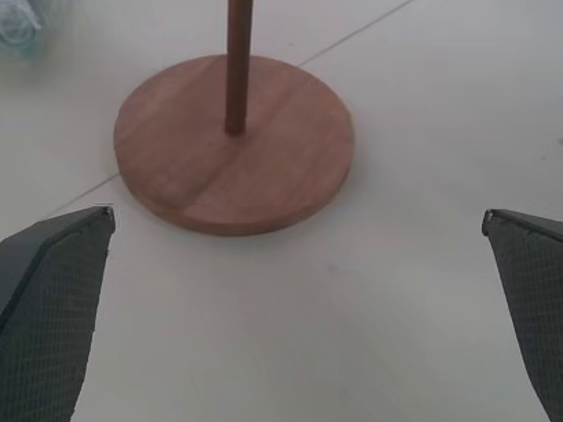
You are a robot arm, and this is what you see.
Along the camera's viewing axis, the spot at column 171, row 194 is two hundred ninety-three millimetres out.
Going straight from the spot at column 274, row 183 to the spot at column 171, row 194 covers fifty-seven millimetres.
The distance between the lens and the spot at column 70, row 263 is eighty-one millimetres.
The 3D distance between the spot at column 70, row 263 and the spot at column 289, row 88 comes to two hundred eighty-four millimetres.
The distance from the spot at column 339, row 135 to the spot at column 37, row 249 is two hundred sixty-seven millimetres.
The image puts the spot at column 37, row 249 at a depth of seventy-three millimetres.
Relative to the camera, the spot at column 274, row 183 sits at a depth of three hundred one millimetres.
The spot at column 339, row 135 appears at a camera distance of three hundred twenty-six millimetres.
